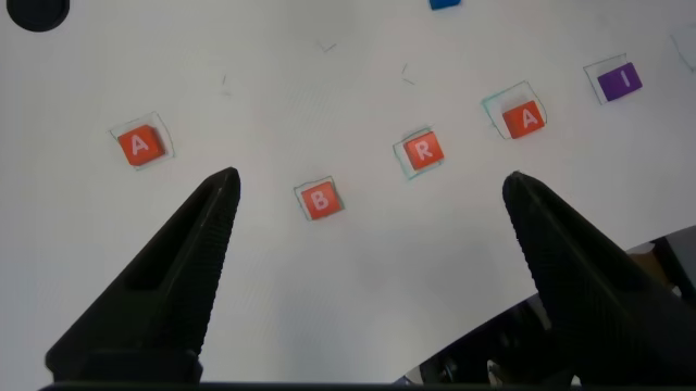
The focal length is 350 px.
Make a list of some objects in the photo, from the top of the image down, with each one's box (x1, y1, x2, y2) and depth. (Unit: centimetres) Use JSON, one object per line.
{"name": "purple letter block", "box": [597, 63, 643, 101], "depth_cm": 36.6}
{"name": "orange letter block", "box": [504, 101, 545, 139], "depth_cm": 35.4}
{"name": "orange letter block", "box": [119, 125, 165, 166], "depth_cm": 33.0}
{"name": "orange letter block", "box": [405, 131, 444, 171], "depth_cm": 34.6}
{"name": "orange letter block", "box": [301, 181, 341, 220], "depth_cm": 33.9}

